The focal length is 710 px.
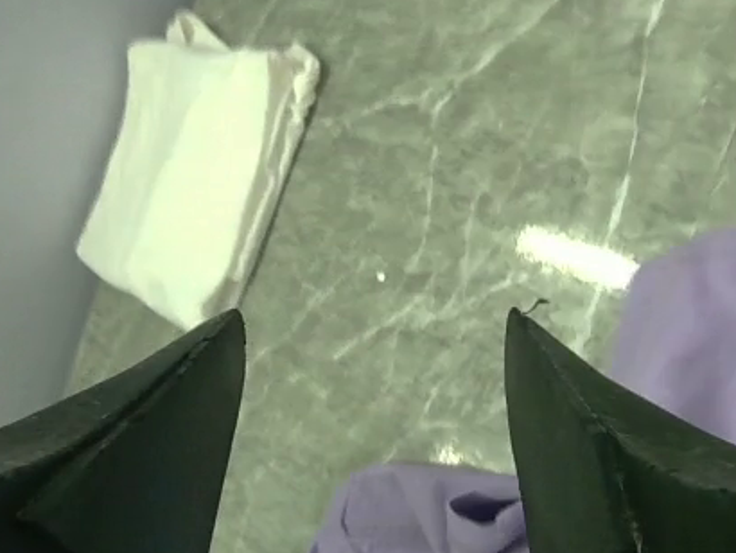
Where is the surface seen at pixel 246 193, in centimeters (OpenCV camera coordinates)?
(-9.1, -6.3, 53.2)

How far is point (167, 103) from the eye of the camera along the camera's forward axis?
0.62 m

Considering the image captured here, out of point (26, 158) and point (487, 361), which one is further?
point (26, 158)

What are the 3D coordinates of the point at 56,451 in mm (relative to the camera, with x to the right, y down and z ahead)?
(-34, 19, 79)

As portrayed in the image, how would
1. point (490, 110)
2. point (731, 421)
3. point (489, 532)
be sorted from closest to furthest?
1. point (731, 421)
2. point (489, 532)
3. point (490, 110)

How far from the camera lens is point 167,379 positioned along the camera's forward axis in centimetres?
10.7

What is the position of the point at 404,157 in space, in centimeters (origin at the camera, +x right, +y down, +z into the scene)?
(2.5, -8.1, 47.3)

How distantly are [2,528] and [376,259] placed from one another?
16.37 inches

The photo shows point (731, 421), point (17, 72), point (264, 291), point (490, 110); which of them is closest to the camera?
point (731, 421)

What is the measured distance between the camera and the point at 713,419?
30.7 centimetres

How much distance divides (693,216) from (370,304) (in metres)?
0.21

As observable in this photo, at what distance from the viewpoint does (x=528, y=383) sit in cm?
12.0

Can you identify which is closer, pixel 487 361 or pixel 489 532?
pixel 489 532

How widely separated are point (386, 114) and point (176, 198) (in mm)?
200

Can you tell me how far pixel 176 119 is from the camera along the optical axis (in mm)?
600

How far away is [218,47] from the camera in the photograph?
61.0cm

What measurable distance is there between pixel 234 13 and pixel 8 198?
10.55 inches

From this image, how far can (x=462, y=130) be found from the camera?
445 millimetres

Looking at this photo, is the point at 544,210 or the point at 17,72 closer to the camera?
the point at 544,210

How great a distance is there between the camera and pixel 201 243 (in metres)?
0.56

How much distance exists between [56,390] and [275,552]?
1.214ft

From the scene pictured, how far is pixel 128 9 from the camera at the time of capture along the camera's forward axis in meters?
0.67

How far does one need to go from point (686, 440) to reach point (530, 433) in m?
0.04
